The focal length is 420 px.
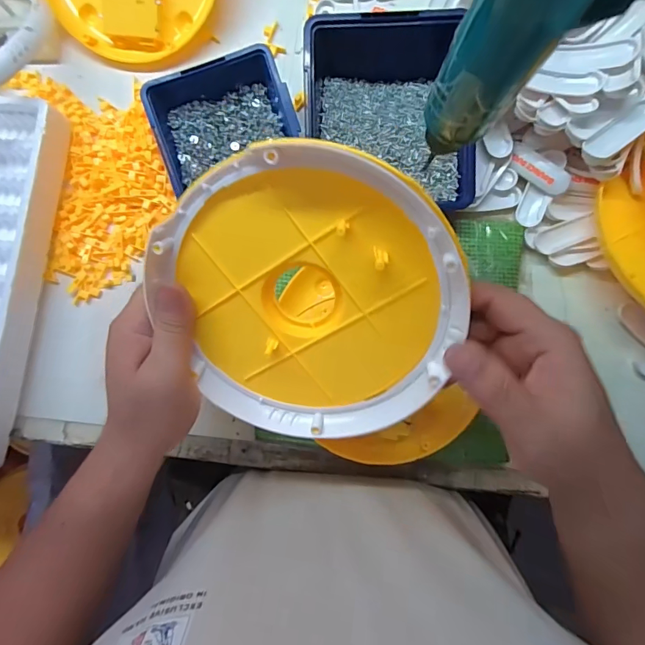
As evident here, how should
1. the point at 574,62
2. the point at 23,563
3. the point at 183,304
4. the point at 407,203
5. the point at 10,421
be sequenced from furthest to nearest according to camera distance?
the point at 10,421 → the point at 574,62 → the point at 23,563 → the point at 183,304 → the point at 407,203

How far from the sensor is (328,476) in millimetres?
397

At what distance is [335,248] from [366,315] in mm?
45

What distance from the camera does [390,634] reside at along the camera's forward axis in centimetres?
23.9

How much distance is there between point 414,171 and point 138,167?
0.261m

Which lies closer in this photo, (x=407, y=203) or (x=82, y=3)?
(x=407, y=203)

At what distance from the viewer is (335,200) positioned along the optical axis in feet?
0.714

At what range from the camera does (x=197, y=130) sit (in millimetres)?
371

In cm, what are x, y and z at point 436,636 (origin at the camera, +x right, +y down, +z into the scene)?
(5.9, 16.3, 23.6)

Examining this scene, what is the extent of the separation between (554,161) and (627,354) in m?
0.190

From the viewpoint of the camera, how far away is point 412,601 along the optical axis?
0.256 meters

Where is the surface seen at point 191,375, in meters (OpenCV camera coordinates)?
(-0.084, 0.033, 0.266)

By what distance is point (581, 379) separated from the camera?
227mm

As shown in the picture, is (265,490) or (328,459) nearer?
(265,490)

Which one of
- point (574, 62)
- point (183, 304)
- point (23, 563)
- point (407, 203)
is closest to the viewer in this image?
point (407, 203)

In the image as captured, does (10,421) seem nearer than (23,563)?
No

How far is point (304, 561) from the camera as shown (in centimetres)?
29.0

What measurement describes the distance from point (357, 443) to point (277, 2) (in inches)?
17.46

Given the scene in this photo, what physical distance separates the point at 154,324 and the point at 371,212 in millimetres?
145

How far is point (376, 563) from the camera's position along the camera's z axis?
0.285 meters

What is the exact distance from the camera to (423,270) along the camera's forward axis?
236 millimetres

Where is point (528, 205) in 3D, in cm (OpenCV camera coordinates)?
(19.3, -11.1, 39.4)

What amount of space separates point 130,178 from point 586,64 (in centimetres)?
41.5
